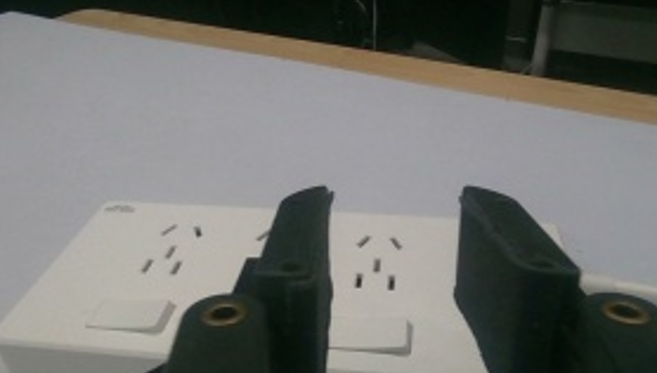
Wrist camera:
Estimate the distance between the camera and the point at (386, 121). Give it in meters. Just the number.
0.368

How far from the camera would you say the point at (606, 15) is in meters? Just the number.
1.564

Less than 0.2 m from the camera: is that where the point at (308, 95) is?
Nope.

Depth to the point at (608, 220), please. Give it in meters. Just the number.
0.270

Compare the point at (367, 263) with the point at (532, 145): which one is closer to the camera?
point at (367, 263)

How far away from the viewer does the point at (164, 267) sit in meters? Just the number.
0.212

